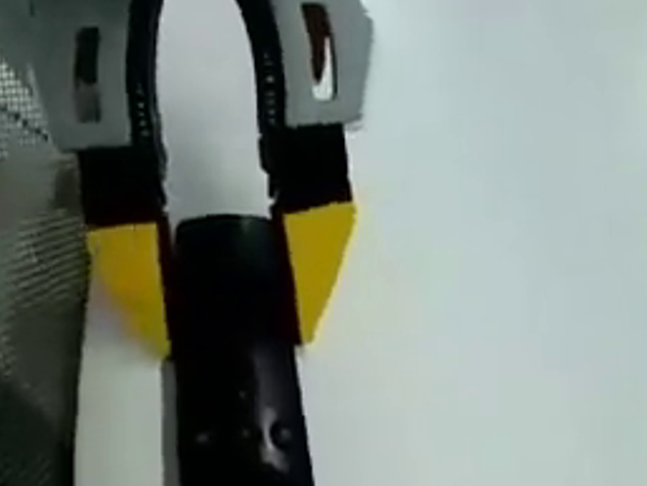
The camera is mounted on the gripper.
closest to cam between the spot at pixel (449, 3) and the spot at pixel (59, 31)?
The spot at pixel (59, 31) is the nearer one.
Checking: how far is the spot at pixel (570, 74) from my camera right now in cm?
33 centimeters.
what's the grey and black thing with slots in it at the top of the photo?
it's a two-fingered gripper.
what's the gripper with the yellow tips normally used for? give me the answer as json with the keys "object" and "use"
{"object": "gripper", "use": "grasping and holding objects"}
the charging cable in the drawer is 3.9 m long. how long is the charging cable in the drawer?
the charging cable in the drawer is 3.9 m long.
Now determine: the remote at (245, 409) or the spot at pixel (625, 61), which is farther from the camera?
The farther one is the spot at pixel (625, 61).
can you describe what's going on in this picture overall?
a grey and black gripper with yellow tips reaches in from the top, with a long, shiny black object between its fingers. underneath is a plain white surface that fills most of the view. there's some dark mesh-like material along the left edge.
